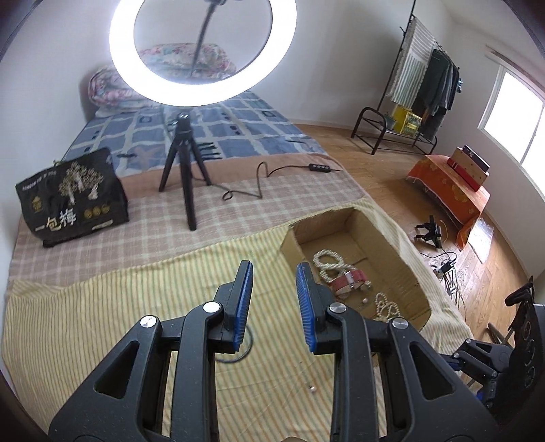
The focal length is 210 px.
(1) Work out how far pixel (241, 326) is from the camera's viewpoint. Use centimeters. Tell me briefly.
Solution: The depth at pixel (241, 326) is 7.4 centimetres.
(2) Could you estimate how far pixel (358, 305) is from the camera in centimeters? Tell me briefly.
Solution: The depth at pixel (358, 305) is 30.8 centimetres.
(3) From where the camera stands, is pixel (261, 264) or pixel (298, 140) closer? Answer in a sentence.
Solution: Between pixel (261, 264) and pixel (298, 140), the lens is nearest to pixel (261, 264).
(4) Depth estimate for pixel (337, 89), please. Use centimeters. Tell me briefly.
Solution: Pixel (337, 89) appears at a camera distance of 166.0 centimetres.
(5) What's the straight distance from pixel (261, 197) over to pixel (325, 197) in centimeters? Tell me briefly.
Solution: As the crow flies, pixel (261, 197) to pixel (325, 197) is 16.3 centimetres.
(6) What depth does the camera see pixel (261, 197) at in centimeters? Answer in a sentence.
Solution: From where the picture was taken, pixel (261, 197) is about 46.0 centimetres away.
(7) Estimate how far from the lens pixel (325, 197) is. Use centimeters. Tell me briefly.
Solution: The camera sees pixel (325, 197) at a depth of 51.1 centimetres.
